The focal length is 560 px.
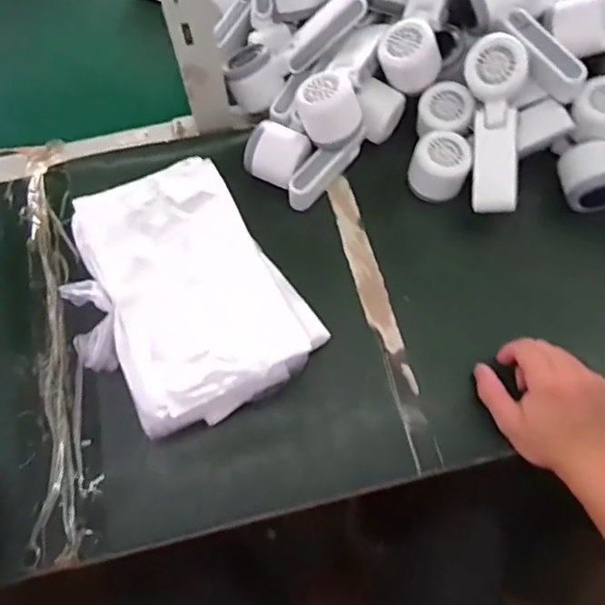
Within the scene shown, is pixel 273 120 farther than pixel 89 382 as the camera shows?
Yes

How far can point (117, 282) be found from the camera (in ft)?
1.622

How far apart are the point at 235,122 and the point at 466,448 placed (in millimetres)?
430

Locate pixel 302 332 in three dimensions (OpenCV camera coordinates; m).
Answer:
(0.000, 0.027, 0.494)

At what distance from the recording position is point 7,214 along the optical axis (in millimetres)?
599

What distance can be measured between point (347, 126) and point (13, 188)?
14.56 inches

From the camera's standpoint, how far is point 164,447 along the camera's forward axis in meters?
0.516

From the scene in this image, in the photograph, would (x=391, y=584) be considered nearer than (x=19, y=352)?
No

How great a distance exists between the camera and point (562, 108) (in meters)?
0.570

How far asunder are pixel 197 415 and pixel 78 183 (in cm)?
29.6

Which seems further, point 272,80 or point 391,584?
point 391,584

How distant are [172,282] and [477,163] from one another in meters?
0.322

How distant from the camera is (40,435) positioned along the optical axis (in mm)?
508

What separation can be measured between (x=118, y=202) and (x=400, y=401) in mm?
324

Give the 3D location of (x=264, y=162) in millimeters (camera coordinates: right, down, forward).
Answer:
(-38, -143, 564)

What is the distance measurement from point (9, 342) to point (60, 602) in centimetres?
32.1

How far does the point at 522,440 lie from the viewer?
486 millimetres

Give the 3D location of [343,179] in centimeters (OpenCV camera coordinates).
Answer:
(4.5, -13.4, 60.4)

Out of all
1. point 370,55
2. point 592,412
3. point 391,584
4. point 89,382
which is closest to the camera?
point 592,412

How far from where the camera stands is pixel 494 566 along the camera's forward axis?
662mm

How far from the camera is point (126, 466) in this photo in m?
0.507

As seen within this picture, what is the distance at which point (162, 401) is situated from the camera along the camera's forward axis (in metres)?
0.472

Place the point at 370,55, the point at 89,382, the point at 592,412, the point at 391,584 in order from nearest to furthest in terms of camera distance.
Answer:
the point at 592,412 < the point at 89,382 < the point at 370,55 < the point at 391,584
